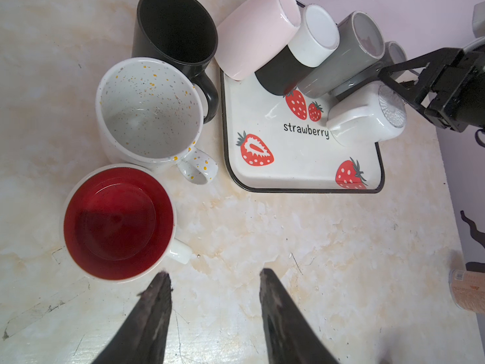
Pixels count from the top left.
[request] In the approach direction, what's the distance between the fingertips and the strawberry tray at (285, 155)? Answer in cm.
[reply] 26.1 centimetres along the approach axis.
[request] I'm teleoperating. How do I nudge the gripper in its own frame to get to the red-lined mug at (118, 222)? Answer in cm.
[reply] In the end effector's own frame, reaching the red-lined mug at (118, 222) takes a move of 9.9 centimetres left, 7.4 centimetres down and 12.3 centimetres forward.
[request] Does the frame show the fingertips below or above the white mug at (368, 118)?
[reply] In the frame, the fingertips are below the white mug at (368, 118).
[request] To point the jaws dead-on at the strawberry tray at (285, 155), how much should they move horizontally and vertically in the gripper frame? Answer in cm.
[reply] Move the gripper 12.1 centimetres right and 6.8 centimetres down.
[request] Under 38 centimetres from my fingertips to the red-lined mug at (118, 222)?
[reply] Yes
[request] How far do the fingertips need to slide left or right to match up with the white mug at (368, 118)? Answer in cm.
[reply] I'd say 24.6 centimetres right.
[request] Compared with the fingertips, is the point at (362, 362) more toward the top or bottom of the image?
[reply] The point at (362, 362) is closer to the bottom edge than the fingertips.
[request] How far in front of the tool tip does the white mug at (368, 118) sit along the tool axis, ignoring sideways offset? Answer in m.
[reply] Still 0.271 metres.
